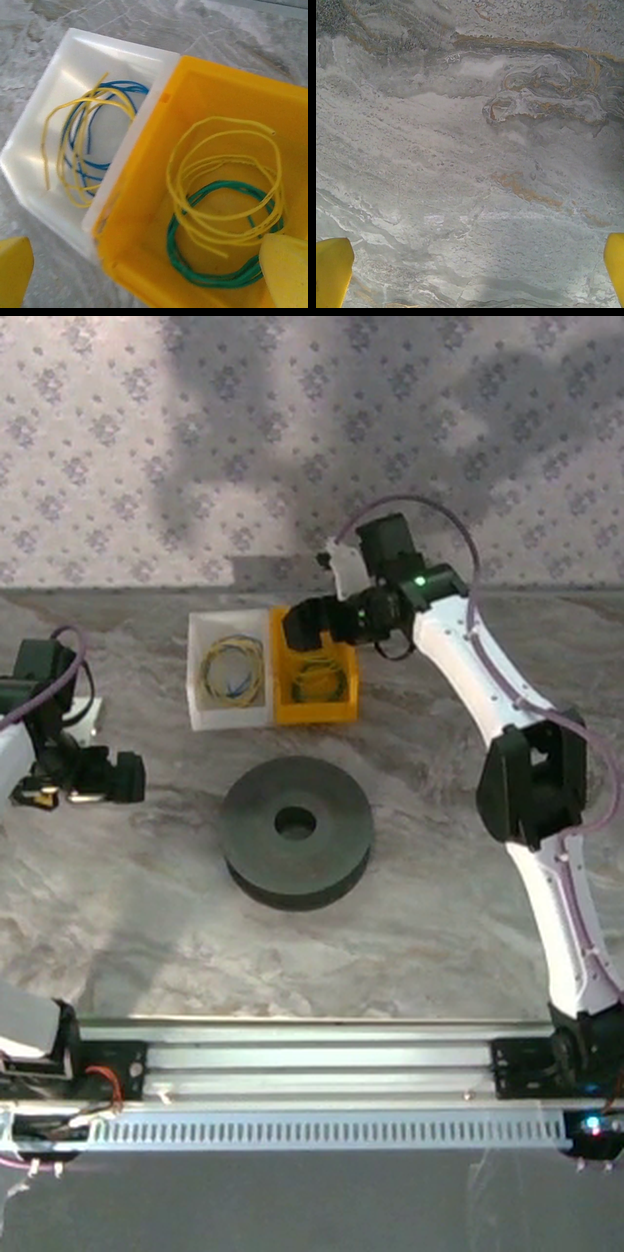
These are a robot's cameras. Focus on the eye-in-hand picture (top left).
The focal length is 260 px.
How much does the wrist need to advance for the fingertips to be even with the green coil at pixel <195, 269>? I'd say 7.7 centimetres.
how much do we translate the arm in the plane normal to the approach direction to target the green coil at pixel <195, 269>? Shift it 4.2 centimetres to the right and 10.4 centimetres down.
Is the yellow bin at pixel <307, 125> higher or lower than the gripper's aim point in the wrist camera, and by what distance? Just 1.9 centimetres up.
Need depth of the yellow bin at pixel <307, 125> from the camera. Somewhere near 15.8 centimetres.
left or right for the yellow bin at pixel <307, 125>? Looks like right.
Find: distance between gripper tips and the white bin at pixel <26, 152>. It's 18.8 centimetres.
